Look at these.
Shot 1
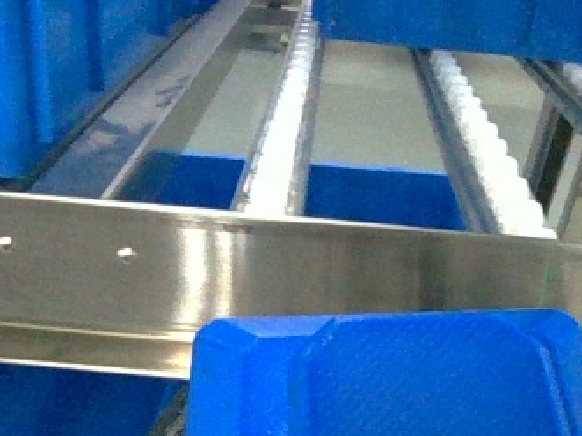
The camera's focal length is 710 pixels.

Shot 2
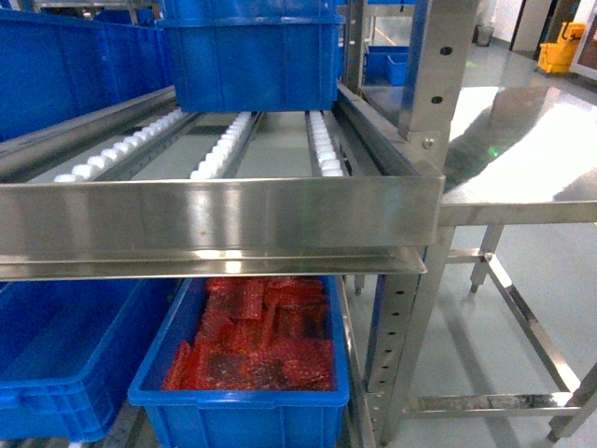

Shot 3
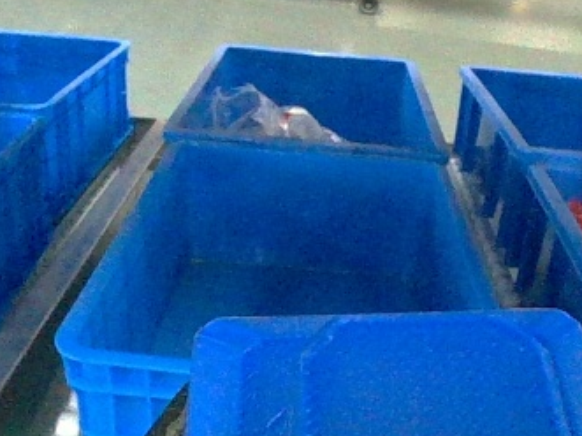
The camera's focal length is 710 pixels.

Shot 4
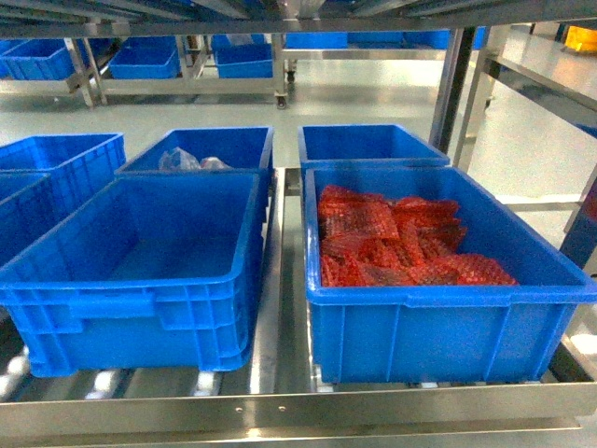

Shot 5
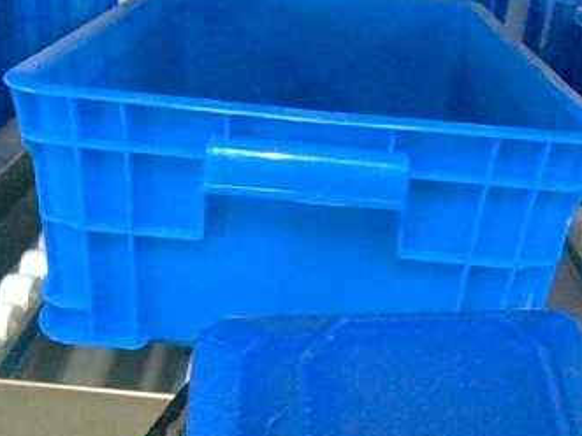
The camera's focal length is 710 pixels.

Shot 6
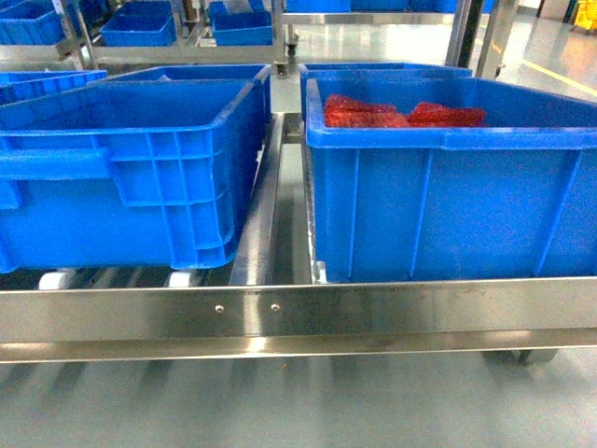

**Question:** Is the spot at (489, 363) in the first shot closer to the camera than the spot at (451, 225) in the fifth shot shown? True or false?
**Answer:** True.

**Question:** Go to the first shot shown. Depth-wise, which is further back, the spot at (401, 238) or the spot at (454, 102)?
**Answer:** spot at (454, 102)

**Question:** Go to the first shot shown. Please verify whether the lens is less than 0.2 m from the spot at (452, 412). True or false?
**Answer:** True.

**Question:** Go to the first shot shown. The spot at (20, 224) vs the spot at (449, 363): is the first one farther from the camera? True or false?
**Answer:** True.

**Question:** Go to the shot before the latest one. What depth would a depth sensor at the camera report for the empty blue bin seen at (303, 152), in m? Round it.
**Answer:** 0.36

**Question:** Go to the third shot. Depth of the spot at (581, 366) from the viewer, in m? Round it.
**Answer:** 0.07

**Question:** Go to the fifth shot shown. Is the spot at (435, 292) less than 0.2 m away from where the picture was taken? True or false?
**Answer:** False.

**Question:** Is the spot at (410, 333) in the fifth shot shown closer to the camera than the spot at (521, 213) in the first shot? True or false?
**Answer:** True.

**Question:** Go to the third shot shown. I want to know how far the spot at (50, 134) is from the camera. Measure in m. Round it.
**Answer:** 0.92

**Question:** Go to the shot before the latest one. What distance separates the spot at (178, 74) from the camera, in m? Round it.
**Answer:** 0.74

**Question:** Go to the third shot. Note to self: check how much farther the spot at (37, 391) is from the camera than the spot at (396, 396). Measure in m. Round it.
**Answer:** 0.60

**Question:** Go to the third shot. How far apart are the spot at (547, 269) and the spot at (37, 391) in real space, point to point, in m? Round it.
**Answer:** 0.52

